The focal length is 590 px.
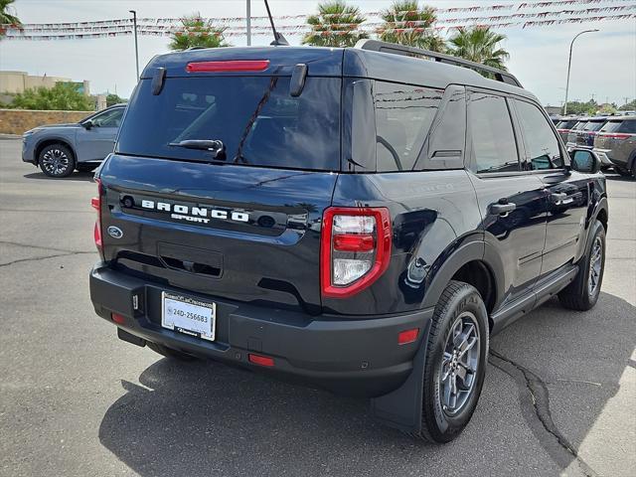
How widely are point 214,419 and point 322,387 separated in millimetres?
857

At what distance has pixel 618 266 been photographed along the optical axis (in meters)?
6.78

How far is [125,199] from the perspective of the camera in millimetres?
2957

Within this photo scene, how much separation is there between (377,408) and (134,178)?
162cm

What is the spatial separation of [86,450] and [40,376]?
0.97 metres

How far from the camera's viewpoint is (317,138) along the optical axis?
8.31 ft

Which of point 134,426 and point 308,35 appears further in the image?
point 308,35

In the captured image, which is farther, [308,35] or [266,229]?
[308,35]

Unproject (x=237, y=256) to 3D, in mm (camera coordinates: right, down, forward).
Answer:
(-356, 81, 2584)

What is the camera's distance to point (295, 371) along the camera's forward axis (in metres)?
2.52

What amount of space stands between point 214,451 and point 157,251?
1.00 meters

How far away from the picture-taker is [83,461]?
272 cm

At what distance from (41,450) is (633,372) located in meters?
3.58

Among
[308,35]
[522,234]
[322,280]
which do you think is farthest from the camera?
[308,35]

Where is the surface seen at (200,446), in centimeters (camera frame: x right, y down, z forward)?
(-58, 102, 288)

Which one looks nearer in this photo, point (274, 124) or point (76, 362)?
point (274, 124)

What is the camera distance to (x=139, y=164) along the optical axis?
2949mm

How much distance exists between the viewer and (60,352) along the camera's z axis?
3.92m

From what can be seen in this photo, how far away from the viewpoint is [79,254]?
6.51 m

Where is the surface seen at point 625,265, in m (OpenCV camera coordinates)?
(3.57, 0.32, 6.82)

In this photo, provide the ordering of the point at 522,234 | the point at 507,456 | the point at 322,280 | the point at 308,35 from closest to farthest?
the point at 322,280
the point at 507,456
the point at 522,234
the point at 308,35

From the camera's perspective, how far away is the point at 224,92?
2857 mm

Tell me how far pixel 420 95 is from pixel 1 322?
3516 mm
